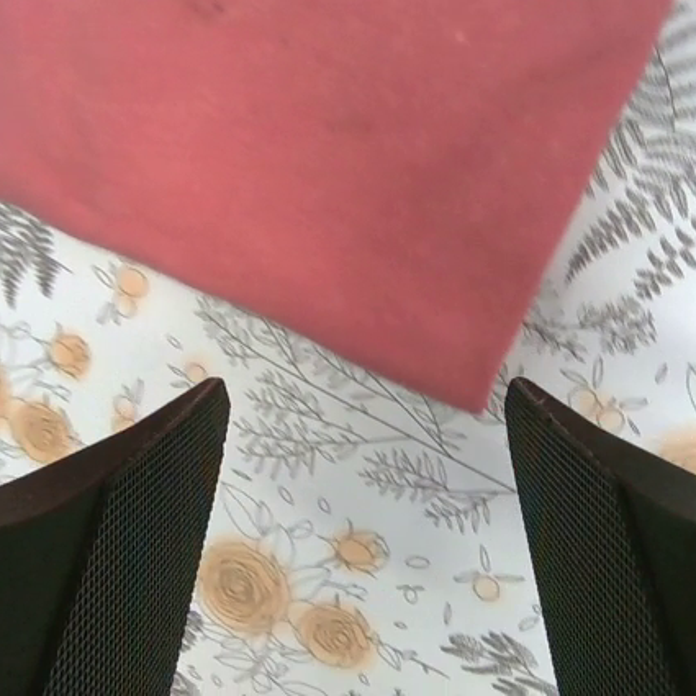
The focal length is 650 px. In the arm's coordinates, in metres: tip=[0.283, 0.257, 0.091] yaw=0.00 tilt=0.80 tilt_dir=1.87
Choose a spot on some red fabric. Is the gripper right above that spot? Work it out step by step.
Red fabric: at (334, 115)
Going straight down, the gripper lands at: (423, 348)
Offset right in the picture ≈ -0.028 m
Offset up in the picture ≈ 0.074 m
Picture right, in the arm's axes = (cos(yaw), sin(yaw)) = (cos(0.00), sin(0.00)) = (1.000, 0.000)
Picture up, in the arm's axes = (-sin(yaw), cos(yaw)) = (0.000, 1.000)
Move = offset right · picture right + offset up · picture up = -0.028 · (1.000, 0.000) + 0.074 · (0.000, 1.000) = (-0.028, 0.074) m
New position = tip + move = (0.283, 0.257) + (-0.028, 0.074) = (0.255, 0.331) m
Distance to move = √((-0.028)² + 0.074²) = 0.079 m
Lined up (within 0.02 m)? 0.079 ≥ 0.02, so no
